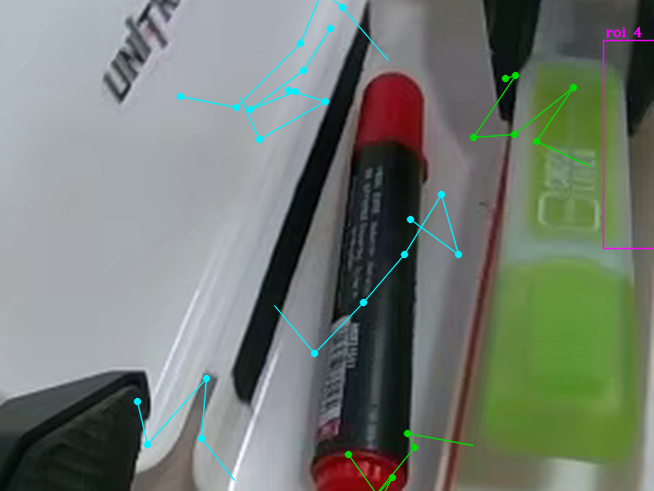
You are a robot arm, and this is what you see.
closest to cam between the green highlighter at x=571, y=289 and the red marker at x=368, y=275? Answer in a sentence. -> I'd say the green highlighter.
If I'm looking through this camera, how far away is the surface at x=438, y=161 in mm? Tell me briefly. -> About 264 mm from the camera.
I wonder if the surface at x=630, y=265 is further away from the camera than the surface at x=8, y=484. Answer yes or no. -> yes
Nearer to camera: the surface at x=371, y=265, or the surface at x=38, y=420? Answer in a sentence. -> It's the surface at x=38, y=420.
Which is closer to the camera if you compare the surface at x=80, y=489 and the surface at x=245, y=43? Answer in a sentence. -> It looks like the surface at x=80, y=489 is nearer.
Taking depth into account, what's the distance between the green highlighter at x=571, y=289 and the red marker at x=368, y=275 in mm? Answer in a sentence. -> The distance is about 57 mm.
